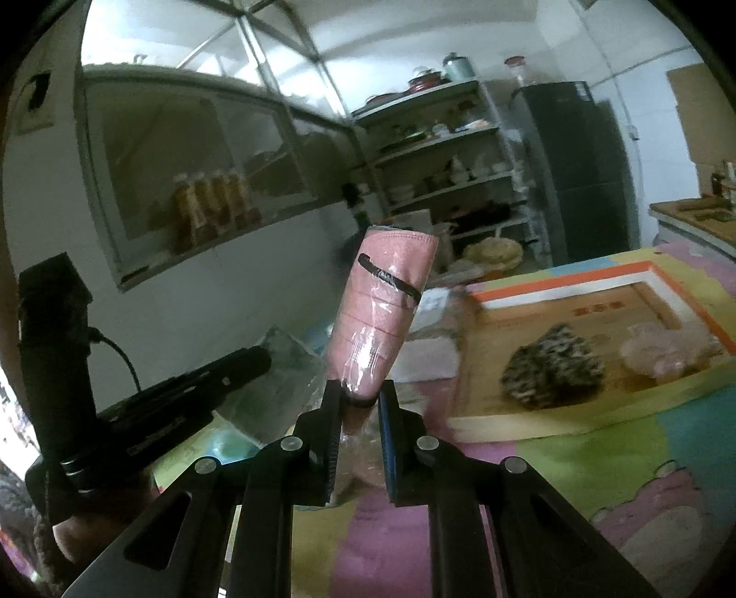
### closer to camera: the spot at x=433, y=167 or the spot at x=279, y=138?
spot at x=279, y=138

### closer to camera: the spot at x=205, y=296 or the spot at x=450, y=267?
spot at x=205, y=296

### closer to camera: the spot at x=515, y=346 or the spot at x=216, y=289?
spot at x=515, y=346

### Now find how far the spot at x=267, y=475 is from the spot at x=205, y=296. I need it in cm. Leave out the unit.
56.8

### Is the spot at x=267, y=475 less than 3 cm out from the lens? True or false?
False

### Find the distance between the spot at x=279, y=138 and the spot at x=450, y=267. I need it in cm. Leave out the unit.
105.7

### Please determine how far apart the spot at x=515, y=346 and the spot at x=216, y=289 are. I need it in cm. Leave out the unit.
57.5

